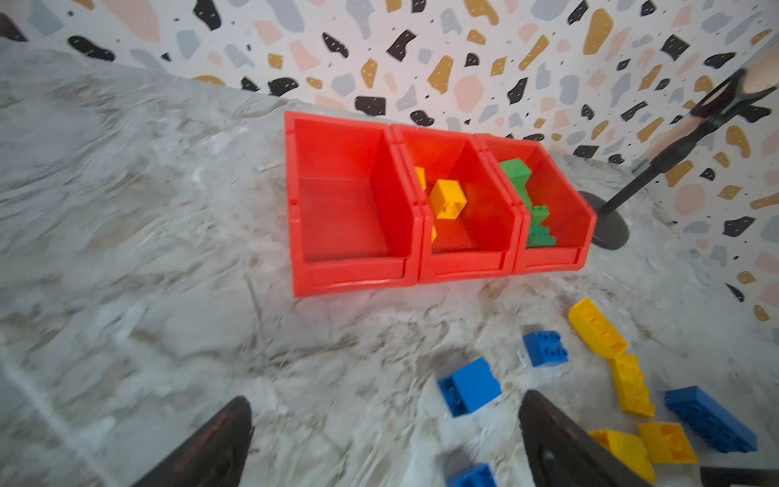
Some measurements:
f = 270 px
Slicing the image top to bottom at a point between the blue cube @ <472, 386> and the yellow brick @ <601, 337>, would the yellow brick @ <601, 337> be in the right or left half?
right
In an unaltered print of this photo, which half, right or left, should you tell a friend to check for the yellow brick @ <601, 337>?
right
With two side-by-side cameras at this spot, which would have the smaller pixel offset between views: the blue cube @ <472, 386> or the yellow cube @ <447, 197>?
the yellow cube
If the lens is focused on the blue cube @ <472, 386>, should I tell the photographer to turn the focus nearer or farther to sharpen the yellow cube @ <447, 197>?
farther
